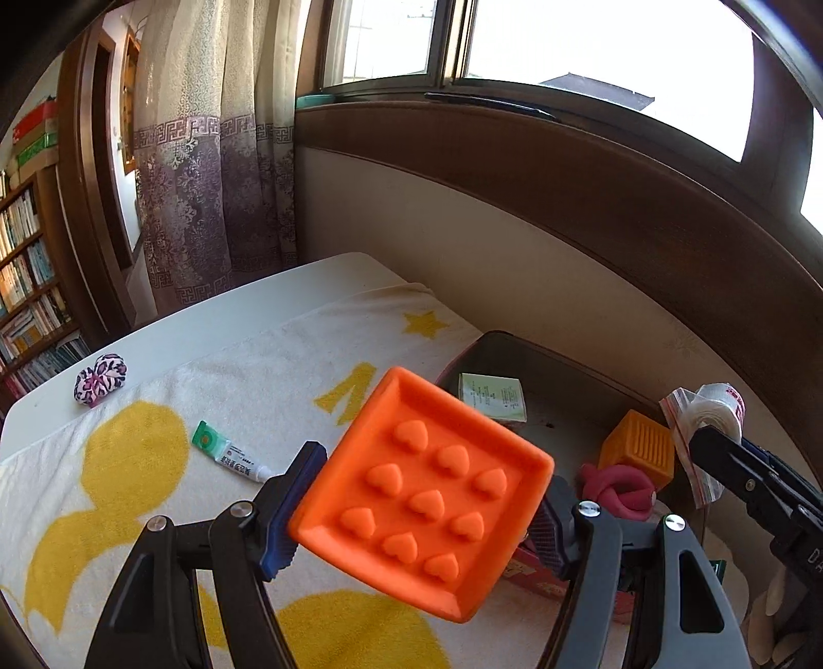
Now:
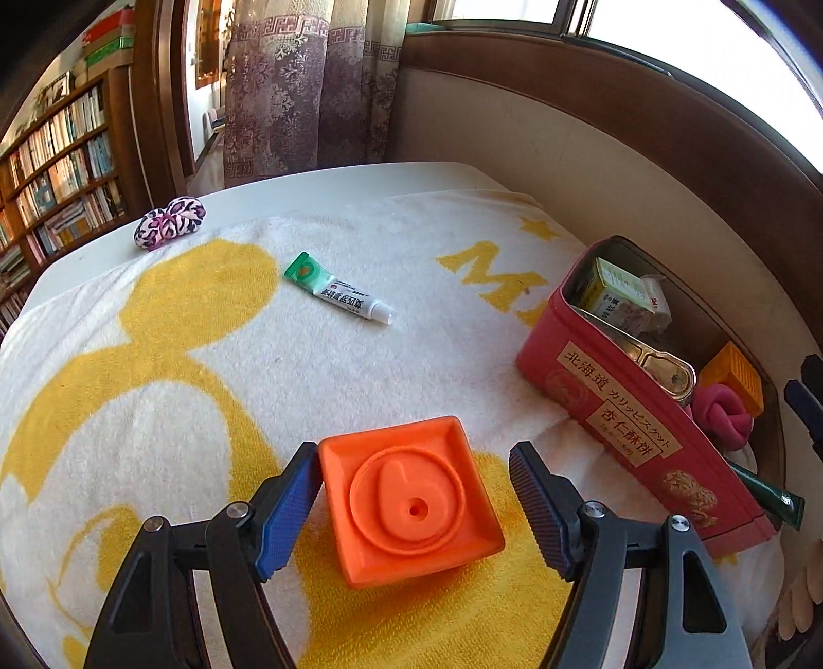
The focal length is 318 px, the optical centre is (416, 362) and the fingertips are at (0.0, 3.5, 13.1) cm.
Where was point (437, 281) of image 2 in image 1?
[314, 428]
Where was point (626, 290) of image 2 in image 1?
[490, 406]
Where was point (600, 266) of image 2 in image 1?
[462, 385]
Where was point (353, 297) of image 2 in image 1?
[242, 465]
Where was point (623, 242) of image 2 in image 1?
[499, 335]
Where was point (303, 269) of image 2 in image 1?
[204, 438]
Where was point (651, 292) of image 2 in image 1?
[522, 396]
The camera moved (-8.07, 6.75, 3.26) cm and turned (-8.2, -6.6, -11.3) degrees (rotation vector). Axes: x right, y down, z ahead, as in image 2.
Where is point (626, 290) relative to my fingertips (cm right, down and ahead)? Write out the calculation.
Match in image 1: (490, 406)
Lens distortion: too large to triangulate
Estimated depth ≈ 19.3 cm
Right of the camera ≈ 15.5 cm
Down from the camera ≈ -5.3 cm
Offset = (right, down, depth) - fingertips = (15.5, -5.3, 19.3) - (0.0, 3.5, 13.1) = (15.5, -8.8, 6.2) cm
Between the fingers? no
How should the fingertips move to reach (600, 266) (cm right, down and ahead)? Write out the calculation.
Match in image 1: (462, 385)
Lens distortion: too large to triangulate
Estimated depth ≈ 20.7 cm
Right of the camera ≈ 14.1 cm
Down from the camera ≈ -7.4 cm
Offset = (right, down, depth) - fingertips = (14.1, -7.4, 20.7) - (0.0, 3.5, 13.1) = (14.1, -10.9, 7.6) cm
Between the fingers? no
